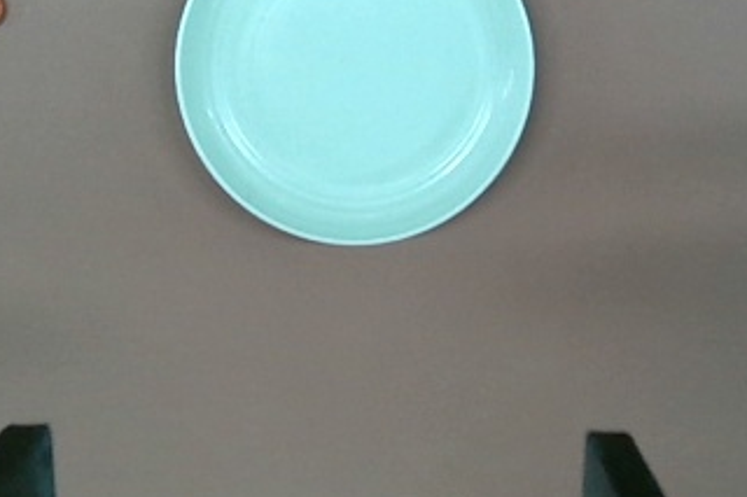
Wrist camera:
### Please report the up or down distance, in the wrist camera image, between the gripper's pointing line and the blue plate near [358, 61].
5.3 centimetres up

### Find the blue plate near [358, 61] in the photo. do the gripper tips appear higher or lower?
Lower

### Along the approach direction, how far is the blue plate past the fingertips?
Roughly 36.6 centimetres

